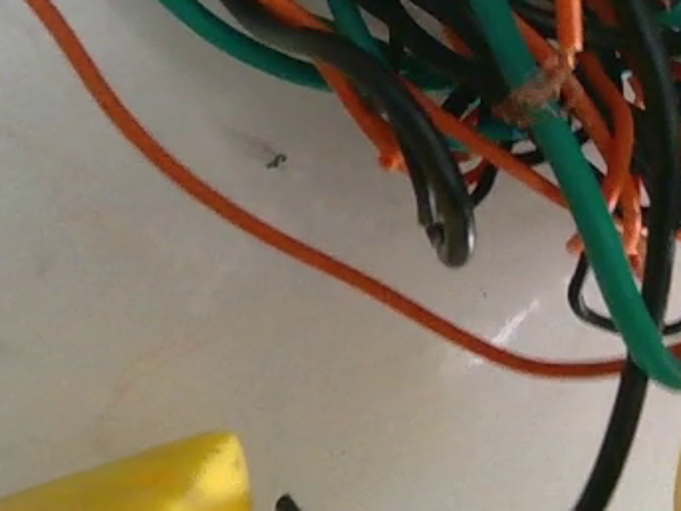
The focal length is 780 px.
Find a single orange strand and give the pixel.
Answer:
[106,96]

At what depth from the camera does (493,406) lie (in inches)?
4.91

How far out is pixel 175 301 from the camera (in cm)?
10.8

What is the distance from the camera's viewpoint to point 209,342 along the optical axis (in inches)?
4.33

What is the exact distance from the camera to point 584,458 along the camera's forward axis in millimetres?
132

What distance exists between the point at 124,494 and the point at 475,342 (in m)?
0.057

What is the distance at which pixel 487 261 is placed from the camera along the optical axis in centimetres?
12.1

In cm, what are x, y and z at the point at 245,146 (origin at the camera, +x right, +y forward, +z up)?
(-1.3, 10.8, 1.5)

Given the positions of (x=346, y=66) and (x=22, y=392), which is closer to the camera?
(x=346, y=66)

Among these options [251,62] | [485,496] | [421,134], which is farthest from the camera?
[485,496]

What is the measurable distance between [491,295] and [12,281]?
0.218 ft

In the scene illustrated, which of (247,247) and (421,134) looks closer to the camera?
(421,134)

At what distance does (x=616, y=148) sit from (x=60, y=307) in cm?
7.1

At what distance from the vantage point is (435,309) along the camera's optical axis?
0.392 feet

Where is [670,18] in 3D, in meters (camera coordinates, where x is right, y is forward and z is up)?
(0.036, 0.080, 0.026)

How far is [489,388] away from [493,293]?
0.050 ft

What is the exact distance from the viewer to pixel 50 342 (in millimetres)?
104

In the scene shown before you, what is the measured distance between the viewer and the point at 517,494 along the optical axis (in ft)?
0.420

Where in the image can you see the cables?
[568,42]
